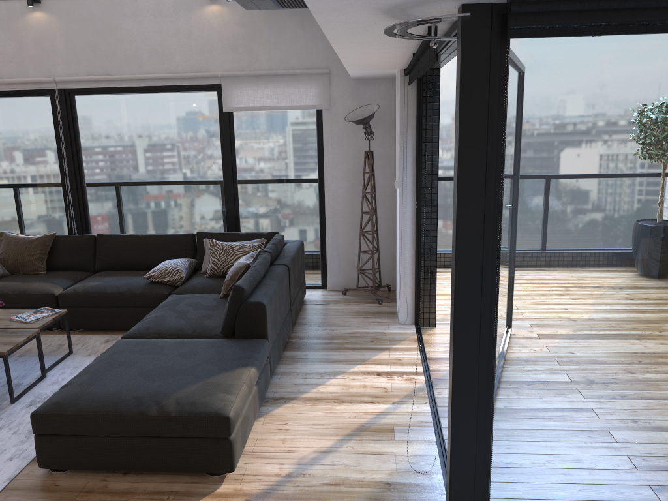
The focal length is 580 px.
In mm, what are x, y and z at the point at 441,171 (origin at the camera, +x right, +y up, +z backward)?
(7803, 6363, -42062)

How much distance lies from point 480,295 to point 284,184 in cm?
389

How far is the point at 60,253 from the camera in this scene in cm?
547

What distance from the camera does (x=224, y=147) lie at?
569 cm

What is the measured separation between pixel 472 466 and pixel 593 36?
64.5 inches

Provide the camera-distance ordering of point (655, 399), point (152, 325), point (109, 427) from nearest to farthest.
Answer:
point (655, 399) < point (109, 427) < point (152, 325)

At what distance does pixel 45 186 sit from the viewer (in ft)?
19.5

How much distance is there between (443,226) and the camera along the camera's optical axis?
6782 mm

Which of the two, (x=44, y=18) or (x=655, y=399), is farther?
(x=44, y=18)

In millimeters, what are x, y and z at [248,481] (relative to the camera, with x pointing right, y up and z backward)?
(-415, -1073, -2800)

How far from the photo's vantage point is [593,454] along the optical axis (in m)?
2.29

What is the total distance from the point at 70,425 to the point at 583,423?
91.0 inches

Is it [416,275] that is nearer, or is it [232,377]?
[232,377]

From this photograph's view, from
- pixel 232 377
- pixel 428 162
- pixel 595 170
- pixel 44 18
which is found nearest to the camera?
pixel 595 170

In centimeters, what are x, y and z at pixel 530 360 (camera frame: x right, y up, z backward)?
(75, -39, -221)

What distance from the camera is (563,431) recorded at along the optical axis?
2272 millimetres

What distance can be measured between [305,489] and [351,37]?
2.10m

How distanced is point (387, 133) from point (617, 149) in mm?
3612

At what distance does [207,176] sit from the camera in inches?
228

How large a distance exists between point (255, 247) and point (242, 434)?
2329mm

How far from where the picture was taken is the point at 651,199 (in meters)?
2.04

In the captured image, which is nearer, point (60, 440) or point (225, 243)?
point (60, 440)

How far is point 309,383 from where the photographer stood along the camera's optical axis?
382 centimetres
